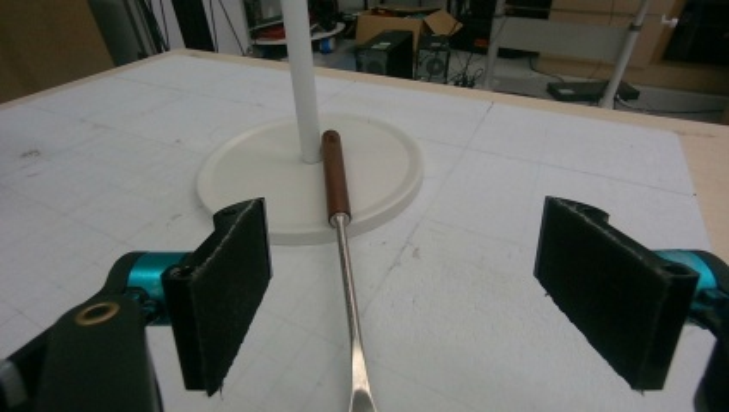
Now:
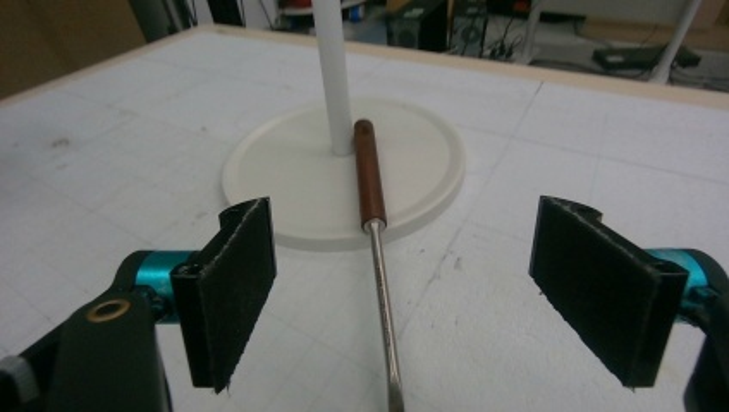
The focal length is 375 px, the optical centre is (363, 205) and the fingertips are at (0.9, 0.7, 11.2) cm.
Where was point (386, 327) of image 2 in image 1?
[350, 307]
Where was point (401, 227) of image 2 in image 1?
[364, 223]
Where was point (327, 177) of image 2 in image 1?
[297, 181]
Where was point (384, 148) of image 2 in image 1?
[349, 156]
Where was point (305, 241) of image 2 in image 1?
[275, 235]
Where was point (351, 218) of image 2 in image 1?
[319, 215]
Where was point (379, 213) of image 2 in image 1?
[344, 209]
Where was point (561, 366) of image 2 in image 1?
[503, 332]
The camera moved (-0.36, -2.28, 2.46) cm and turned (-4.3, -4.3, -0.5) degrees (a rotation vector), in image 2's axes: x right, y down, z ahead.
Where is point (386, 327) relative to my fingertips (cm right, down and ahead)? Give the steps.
Match in image 1: (350, 307)
Lens distortion: small
With the camera's turn undone = (350, 307) rotated by (4.3, 4.3, 0.5) degrees = (377, 277)
Parallax in y = 277 - 327 = -50 px
Pixels from centre = 277 - 205 = 72 px
Depth = (focal length × move down - pixels from centre × move ahead) / parallax = (375 × (-2.28) - 72 × 2.46) / (-50) = (-855 - 177.12) / (-50) = -1032.12 / (-50) = 20.6 cm
Right of the camera = (x - centre x) × depth / focal length = (386 - 363) × 20.6 / 375 = 1.3 cm
Down from the camera = (y - centre y) × depth / focal length = (327 - 205) × 20.6 / 375 = 6.7 cm
From the fingertips = (right, down, depth) - fingertips = (1.3, 6.7, 20.6) - (0.9, 0.7, 11.2) = (0.4, 6.0, 9.4) cm
Would closing now pinch that exact spot? no
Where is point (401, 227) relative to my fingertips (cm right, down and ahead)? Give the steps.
Match in image 1: (364, 223)
Lens distortion: small
With the camera's turn undone = (364, 223) rotated by (4.3, 4.3, 0.5) degrees = (392, 195)
Parallax in y = 195 - 227 = -32 px
Pixels from centre = 195 - 205 = -10 px
Depth = (focal length × move down - pixels from centre × move ahead) / parallax = (375 × (-2.28) - (-10) × 2.46) / (-32) = (-855 - (-24.6)) / (-32) = -830.4 / (-32) = 25.9 cm
Right of the camera = (x - centre x) × depth / focal length = (401 - 363) × 25.9 / 375 = 2.6 cm
Down from the camera = (y - centre y) × depth / focal length = (227 - 205) × 25.9 / 375 = 1.5 cm
From the fingertips = (right, down, depth) - fingertips = (2.6, 1.5, 25.9) - (0.9, 0.7, 11.2) = (1.7, 0.8, 14.7) cm
Would closing now pinch that exact spot? no
